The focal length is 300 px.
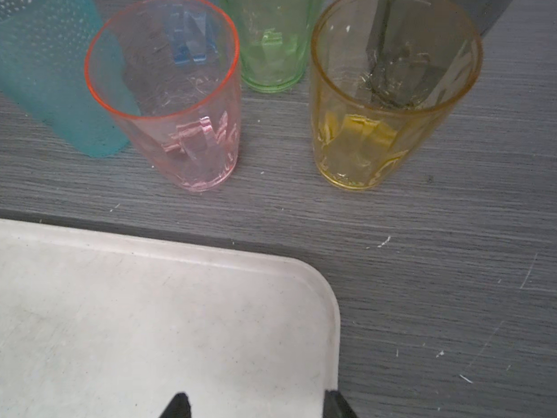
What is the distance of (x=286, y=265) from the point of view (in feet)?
0.666

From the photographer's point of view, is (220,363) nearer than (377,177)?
Yes

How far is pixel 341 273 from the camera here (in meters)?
0.206

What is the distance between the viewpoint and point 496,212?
8.69 inches

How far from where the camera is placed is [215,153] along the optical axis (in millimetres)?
195

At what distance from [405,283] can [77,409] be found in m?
0.222

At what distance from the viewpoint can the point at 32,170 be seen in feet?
0.813

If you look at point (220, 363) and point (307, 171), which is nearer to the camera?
point (220, 363)

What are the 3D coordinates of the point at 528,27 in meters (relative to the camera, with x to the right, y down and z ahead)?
(0.224, -0.150, 0.292)

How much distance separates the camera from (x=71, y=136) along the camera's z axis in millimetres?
219

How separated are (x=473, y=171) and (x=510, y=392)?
0.456ft

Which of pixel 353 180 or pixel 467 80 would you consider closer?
pixel 467 80

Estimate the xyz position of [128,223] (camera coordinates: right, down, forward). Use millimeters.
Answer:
(-115, 11, 226)

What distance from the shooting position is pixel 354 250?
0.212 m

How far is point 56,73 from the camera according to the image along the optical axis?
0.174 m

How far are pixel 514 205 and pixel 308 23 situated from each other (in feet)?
0.620

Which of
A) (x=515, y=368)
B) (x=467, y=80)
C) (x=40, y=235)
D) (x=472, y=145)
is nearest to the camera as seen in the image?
(x=467, y=80)

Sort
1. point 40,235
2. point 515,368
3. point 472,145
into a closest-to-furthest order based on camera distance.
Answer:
point 515,368, point 40,235, point 472,145

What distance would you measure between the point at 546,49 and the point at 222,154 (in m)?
0.295

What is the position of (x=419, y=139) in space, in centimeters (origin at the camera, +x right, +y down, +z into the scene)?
(7.5, -3.4, 16.8)

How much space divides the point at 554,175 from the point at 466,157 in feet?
0.199

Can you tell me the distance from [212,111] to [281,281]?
0.109m

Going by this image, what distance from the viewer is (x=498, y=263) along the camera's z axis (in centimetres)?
20.6
